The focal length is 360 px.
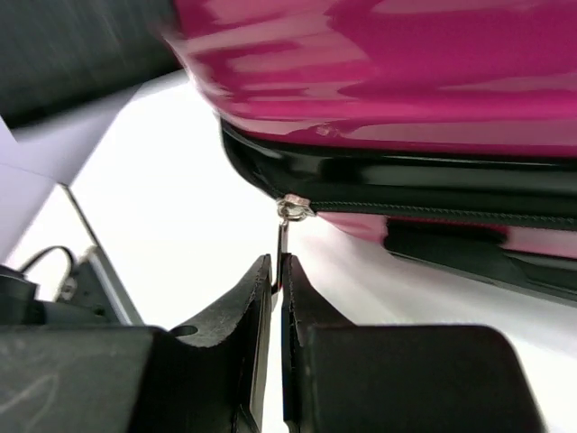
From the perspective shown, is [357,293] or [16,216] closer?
[357,293]

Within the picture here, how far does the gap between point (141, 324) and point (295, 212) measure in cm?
26.8

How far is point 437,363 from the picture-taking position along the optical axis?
31mm

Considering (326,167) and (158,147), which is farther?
(158,147)

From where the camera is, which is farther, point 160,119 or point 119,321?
point 160,119

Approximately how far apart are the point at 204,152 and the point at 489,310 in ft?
0.980

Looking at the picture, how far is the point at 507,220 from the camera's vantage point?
10.3 cm

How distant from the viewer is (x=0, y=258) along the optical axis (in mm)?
542

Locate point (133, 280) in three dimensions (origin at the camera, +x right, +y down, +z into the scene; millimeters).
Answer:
(-163, 65, 371)

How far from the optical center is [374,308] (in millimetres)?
221

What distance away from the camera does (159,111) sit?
0.466 m

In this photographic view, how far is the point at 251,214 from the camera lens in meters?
0.308

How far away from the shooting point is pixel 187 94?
0.439 meters

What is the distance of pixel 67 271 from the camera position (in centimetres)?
43.9

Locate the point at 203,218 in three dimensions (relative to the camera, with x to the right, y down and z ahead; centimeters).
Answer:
(-8.3, 0.0, 34.2)

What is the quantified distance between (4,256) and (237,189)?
1.497 feet

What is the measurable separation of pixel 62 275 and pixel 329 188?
0.443 m

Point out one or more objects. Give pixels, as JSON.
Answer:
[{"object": "black zipper band", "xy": [433, 185]}]
